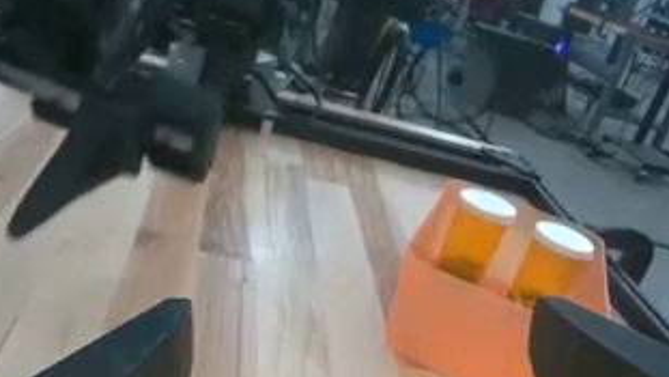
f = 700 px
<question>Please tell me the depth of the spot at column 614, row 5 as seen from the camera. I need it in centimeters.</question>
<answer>450.4 centimeters.</answer>
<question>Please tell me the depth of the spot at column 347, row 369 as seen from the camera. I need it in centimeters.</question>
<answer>41.5 centimeters.</answer>
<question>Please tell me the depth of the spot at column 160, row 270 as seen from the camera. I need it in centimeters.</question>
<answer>44.6 centimeters.</answer>
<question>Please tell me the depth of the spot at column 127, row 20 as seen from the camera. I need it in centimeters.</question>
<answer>34.7 centimeters.</answer>
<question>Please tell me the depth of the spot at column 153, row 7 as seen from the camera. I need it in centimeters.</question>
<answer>36.3 centimeters.</answer>
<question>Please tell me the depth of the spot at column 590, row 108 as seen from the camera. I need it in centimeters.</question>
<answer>465.1 centimeters.</answer>
